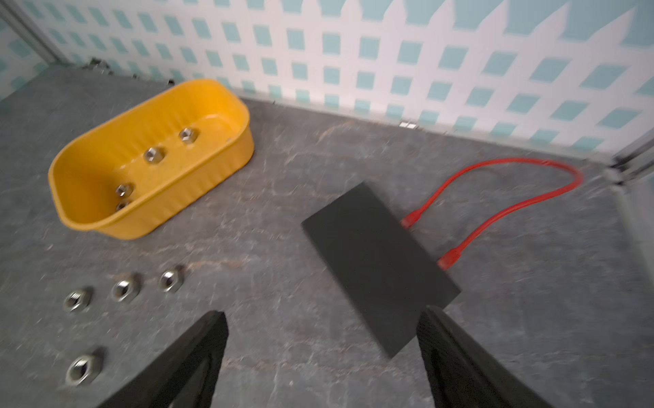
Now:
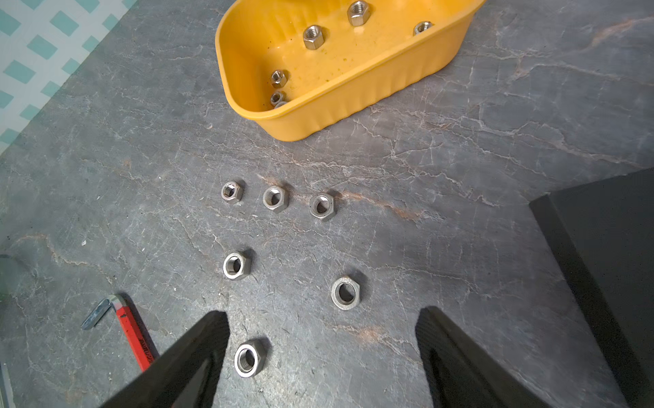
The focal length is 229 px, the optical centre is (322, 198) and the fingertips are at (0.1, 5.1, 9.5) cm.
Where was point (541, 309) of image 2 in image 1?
[318, 291]
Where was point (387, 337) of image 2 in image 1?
[231, 360]
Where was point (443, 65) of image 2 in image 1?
[245, 162]
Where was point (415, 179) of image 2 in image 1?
[239, 237]
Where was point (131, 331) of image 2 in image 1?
out of view
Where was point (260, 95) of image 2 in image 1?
[105, 206]
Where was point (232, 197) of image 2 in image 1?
[76, 306]
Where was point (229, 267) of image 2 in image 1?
[74, 374]
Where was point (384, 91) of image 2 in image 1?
[207, 185]
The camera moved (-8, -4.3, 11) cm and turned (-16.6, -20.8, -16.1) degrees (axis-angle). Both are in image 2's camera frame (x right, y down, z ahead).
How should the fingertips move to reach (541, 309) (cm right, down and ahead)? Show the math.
In image 1: (318, 291)
Lens distortion: small
With the camera's turn undone = (318, 291) rotated by (16.6, 20.8, 16.1) degrees = (385, 230)
Disparity in x = 385 - 541 = -156 px
Pixels from centre = 385 - 322 = 63 px
Depth = (focal length × move right - pixels from centre × move ahead) / disparity = (229 × (-8) - 63 × 11) / (-156) = (-1832 - 693) / (-156) = -2525 / (-156) = 16.2 cm
Right of the camera ≈ 15.6 cm
Down from the camera ≈ 7.4 cm
Offset = (right, down, depth) - fingertips = (15.6, 7.4, 16.2) - (0.1, 5.1, 9.5) = (15.5, 2.3, 6.7) cm
Between the fingers? no
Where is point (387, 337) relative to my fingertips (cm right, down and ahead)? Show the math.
In image 1: (231, 360)
Lens distortion: small
With the camera's turn undone = (231, 360) rotated by (16.6, 20.8, 16.1) degrees = (299, 253)
Disparity in x = 299 - 387 = -88 px
Pixels from centre = 299 - 322 = -23 px
Depth = (focal length × move right - pixels from centre × move ahead) / disparity = (229 × (-8) - (-23) × 11) / (-88) = (-1832 - (-253)) / (-88) = -1579 / (-88) = 17.9 cm
Right of the camera ≈ 5.2 cm
Down from the camera ≈ 10.1 cm
Offset = (right, down, depth) - fingertips = (5.2, 10.1, 17.9) - (0.1, 5.1, 9.5) = (5.1, 5.0, 8.4) cm
Between the fingers? no
